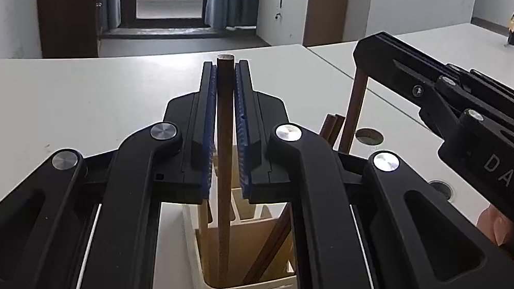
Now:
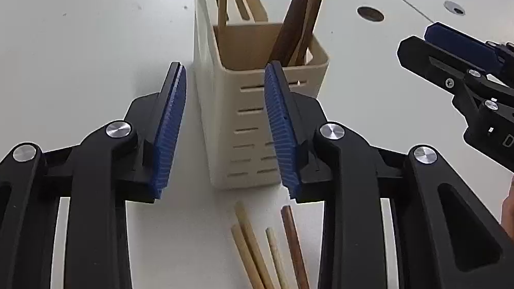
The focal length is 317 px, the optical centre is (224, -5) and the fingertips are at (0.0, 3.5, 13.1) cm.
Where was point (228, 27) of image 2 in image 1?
[211, 230]
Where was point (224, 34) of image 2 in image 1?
[207, 239]
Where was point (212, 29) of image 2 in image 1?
[194, 233]
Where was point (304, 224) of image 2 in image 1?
out of view
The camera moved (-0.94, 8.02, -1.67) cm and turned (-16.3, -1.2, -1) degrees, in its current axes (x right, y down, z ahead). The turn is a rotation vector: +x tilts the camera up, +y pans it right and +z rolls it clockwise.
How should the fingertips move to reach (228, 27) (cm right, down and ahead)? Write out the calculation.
In image 1: (211, 230)
Lens distortion: too large to triangulate
Depth ≈ 22.6 cm
Right of the camera = (x - centre x) * depth / focal length = (228 - 224) * 22.6 / 317 = 0.3 cm
Down from the camera = (y - centre y) * depth / focal length = (27 - (-5)) * 22.6 / 317 = 2.3 cm
From the fingertips = (right, down, depth) - fingertips = (0.3, 2.3, 22.6) - (0.0, 3.5, 13.1) = (0.3, -1.2, 9.5) cm
Between the fingers? no
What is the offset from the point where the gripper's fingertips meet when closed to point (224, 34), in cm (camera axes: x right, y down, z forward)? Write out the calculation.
In image 1: (207, 239)
Lens distortion: too large to triangulate
Depth ≈ 22.7 cm
Right of the camera = (x - centre x) * depth / focal length = (224 - 224) * 22.7 / 317 = 0.0 cm
Down from the camera = (y - centre y) * depth / focal length = (34 - (-5)) * 22.7 / 317 = 2.8 cm
From the fingertips = (right, down, depth) - fingertips = (0.0, 2.8, 22.7) - (0.0, 3.5, 13.1) = (0.0, -0.7, 9.6) cm
Between the fingers? no
